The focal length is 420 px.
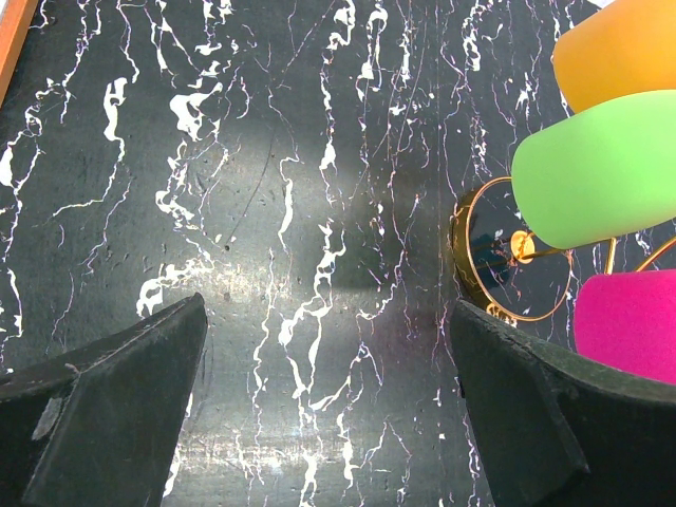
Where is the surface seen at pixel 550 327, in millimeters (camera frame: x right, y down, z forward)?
(247, 80, 460)

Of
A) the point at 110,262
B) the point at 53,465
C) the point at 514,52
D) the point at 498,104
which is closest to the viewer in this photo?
the point at 53,465

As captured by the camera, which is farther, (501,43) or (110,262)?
(501,43)

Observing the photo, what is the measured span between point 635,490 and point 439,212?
37.5cm

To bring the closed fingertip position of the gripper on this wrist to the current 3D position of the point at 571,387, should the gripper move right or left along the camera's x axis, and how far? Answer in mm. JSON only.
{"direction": "right", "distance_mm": 45}

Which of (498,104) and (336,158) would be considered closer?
(336,158)

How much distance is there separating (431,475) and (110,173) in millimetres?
363

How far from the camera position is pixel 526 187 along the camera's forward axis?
0.849 feet

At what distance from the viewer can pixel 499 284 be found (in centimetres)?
41.4

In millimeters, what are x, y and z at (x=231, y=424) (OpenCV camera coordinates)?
(-73, 124, 304)

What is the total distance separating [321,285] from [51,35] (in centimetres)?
27.5

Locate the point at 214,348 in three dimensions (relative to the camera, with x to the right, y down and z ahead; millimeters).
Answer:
(-86, 68, 308)

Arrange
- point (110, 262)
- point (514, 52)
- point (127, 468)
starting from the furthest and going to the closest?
point (514, 52) → point (110, 262) → point (127, 468)

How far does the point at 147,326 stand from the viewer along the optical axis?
112 millimetres

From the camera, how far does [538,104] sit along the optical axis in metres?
0.523

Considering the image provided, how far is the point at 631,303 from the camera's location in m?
0.245

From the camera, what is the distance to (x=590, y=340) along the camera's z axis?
0.261m

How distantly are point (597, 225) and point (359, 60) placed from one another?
0.920 feet

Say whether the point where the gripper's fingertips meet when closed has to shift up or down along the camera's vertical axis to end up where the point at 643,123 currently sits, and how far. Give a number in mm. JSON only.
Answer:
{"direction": "up", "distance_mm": 87}

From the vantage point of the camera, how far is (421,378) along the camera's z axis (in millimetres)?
379

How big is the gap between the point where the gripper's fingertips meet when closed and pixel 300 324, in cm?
19.5

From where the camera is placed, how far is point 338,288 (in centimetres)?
35.9

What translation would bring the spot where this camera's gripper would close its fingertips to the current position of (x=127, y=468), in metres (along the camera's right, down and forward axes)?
(-0.045, 0.030, -0.055)

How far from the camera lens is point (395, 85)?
1.403 feet

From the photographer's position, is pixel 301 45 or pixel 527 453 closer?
pixel 527 453

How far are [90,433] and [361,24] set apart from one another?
17.56 inches

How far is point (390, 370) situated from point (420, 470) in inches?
3.62
